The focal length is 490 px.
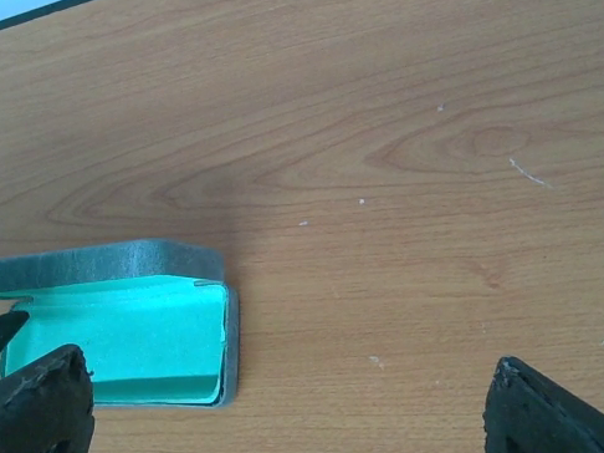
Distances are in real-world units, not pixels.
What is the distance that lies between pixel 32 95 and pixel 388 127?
305 mm

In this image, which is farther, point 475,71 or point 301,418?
point 475,71

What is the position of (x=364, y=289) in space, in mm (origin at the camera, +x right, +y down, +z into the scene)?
(33, 33, 259)

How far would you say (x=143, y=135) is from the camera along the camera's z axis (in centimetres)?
34.2

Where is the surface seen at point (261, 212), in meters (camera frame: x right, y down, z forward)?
(-0.024, -0.009, 0.293)

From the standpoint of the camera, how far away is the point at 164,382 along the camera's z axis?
27.6cm

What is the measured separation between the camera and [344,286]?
0.263 meters

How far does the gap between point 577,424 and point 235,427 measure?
8.59 inches

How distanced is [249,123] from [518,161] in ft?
0.533

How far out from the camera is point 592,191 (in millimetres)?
238

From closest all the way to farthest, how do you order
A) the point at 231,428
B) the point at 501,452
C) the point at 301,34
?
1. the point at 501,452
2. the point at 231,428
3. the point at 301,34

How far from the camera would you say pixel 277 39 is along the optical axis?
32.8cm

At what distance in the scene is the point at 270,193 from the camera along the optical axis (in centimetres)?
29.5

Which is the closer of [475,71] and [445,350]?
[445,350]

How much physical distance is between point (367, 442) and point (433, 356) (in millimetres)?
52

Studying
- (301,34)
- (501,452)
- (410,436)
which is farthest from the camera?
(301,34)

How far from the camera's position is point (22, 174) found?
37.1cm

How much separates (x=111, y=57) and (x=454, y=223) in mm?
295

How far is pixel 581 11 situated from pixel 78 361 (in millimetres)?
299

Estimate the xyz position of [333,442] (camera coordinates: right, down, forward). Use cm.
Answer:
(1.5, 10.5, 24.2)

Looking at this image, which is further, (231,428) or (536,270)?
(231,428)

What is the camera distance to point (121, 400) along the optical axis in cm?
26.9

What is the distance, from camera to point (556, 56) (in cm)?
26.3
